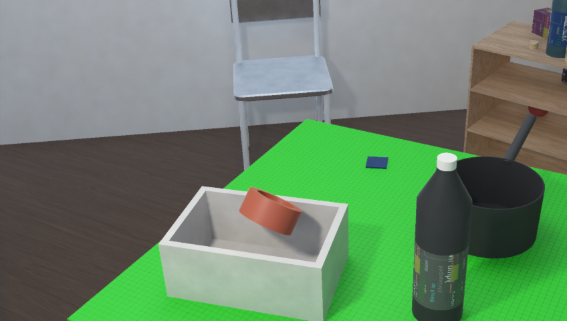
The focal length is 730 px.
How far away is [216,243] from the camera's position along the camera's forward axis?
4.880ft

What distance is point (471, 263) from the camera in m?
1.39

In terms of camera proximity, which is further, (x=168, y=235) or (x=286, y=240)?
(x=286, y=240)

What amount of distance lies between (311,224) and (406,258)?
0.647ft

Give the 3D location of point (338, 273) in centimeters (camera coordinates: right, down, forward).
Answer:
(10.3, 21.1, 135.6)

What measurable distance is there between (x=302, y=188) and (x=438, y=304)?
523 millimetres

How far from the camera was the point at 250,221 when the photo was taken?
1.45 meters

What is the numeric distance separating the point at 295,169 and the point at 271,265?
52.0 centimetres

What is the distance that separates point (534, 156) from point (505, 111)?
8.28 inches

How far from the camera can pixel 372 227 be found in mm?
1512

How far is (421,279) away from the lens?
1.21m

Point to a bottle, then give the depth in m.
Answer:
(441, 244), 1.156 m

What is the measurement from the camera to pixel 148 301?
52.97 inches

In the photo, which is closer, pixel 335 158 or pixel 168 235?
pixel 168 235

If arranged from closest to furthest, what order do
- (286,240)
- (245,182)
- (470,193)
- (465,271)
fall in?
(465,271) → (286,240) → (470,193) → (245,182)

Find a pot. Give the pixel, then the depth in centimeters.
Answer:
[503,192], 153.3 centimeters

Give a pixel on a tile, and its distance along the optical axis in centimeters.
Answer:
(376, 162), 173.2 centimeters

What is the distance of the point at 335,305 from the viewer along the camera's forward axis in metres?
1.31

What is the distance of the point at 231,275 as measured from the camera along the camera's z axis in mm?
1280

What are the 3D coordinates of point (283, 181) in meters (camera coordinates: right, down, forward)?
(-0.001, 0.049, 1.689)
